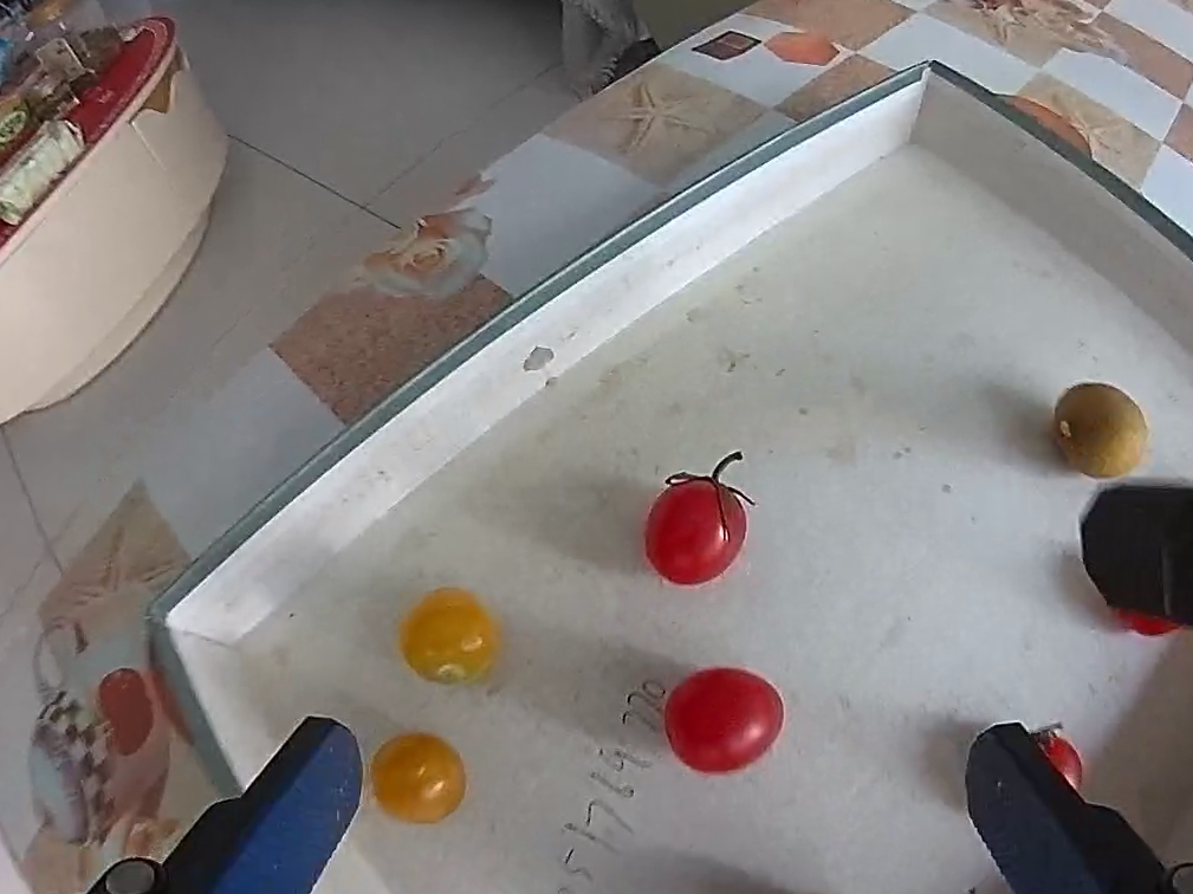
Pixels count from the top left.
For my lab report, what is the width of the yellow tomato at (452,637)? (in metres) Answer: 0.021
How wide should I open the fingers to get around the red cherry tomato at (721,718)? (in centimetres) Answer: 2.4
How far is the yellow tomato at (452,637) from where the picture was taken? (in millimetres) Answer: 149
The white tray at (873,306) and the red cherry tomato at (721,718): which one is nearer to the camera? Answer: red cherry tomato
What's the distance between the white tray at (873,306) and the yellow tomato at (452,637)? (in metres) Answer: 0.146
